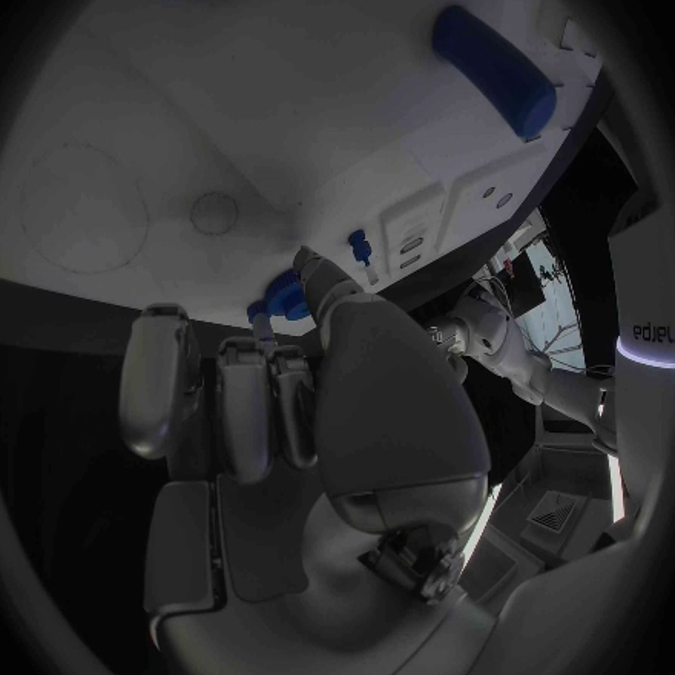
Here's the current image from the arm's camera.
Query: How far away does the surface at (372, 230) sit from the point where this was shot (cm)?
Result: 15.2 cm
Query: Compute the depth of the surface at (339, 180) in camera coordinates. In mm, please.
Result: 94 mm
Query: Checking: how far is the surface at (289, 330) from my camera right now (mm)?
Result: 294 mm
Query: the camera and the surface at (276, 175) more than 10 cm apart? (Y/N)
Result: N
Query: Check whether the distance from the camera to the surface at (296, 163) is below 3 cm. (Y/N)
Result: N
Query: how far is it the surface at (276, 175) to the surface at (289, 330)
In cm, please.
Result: 23.9 cm
